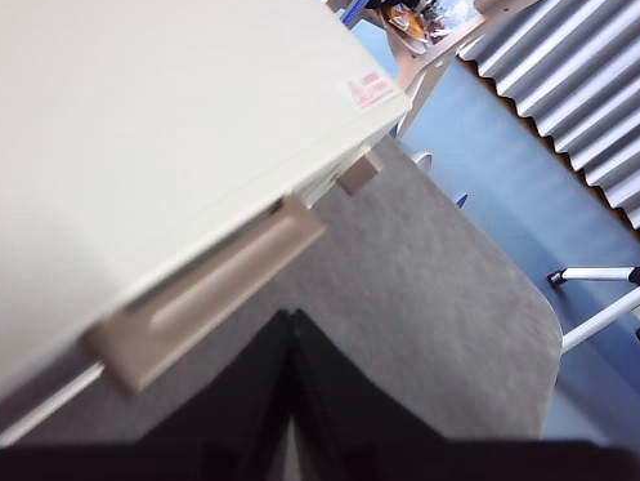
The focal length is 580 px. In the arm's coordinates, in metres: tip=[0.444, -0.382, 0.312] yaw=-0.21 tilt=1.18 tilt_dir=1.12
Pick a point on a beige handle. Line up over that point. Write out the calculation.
Beige handle: pixel (209, 294)
Spot straight below the gripper: (157, 472)
Gap right in the picture ≈ 0.013 m
Gap up in the picture ≈ 0.073 m
Picture right, in the arm's axes = (cos(yaw), sin(yaw)) = (cos(-0.21), sin(-0.21)) = (0.978, -0.208)
Picture up, in the arm's axes = (-sin(yaw), cos(yaw)) = (0.208, 0.978)
Move = gap right × picture right + gap up × picture up = 0.013 × (0.978, -0.208) + 0.073 × (0.208, 0.978) = (0.028, 0.069) m
Goal = tip + move = (0.444, -0.382) + (0.028, 0.069) = (0.472, -0.313) m
Length of the move = √(0.028² + 0.069²) = 0.074 m
Lined up before the move (within 0.02 m)? 0.074 ≥ 0.02, so no
